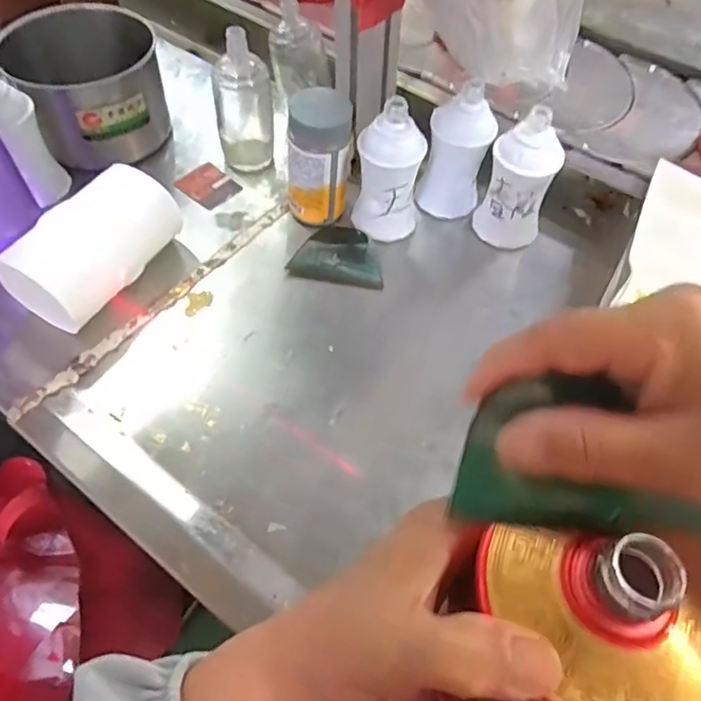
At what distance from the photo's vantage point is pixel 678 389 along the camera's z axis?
0.174 metres

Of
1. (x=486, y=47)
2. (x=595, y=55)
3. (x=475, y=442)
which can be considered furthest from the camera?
(x=595, y=55)

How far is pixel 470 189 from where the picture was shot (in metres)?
0.530

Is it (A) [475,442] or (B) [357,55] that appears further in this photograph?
(B) [357,55]

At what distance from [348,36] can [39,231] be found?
290 millimetres

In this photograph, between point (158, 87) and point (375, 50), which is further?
point (158, 87)

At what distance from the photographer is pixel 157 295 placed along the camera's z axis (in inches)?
18.79

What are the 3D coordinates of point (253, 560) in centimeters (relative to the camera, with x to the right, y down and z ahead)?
(-6.1, 13.2, 35.9)

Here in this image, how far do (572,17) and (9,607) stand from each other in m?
0.854

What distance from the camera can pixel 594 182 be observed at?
1.736 ft

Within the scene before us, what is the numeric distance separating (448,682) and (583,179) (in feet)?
1.566

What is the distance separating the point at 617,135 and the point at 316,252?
33.1 centimetres

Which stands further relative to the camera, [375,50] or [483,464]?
[375,50]

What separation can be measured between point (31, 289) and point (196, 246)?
0.468ft

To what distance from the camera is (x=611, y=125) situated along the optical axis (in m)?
0.584

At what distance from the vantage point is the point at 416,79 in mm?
605

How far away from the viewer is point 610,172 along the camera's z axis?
535 millimetres

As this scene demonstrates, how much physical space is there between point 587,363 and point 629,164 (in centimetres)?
43.9

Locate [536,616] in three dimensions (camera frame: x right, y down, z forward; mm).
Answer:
(62, 89, 192)

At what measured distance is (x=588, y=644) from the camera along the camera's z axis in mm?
186

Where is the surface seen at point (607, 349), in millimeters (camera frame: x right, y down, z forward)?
(83, 0, 185)

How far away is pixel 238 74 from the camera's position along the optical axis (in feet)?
1.665

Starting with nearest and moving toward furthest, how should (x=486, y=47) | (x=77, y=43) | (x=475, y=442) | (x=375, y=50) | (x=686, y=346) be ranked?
1. (x=686, y=346)
2. (x=475, y=442)
3. (x=486, y=47)
4. (x=375, y=50)
5. (x=77, y=43)
